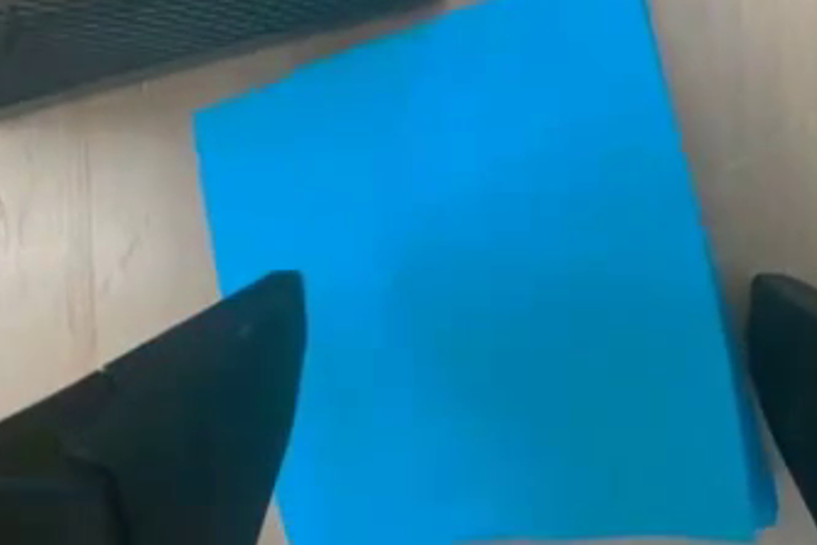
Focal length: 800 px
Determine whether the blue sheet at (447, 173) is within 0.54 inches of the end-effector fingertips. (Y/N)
N

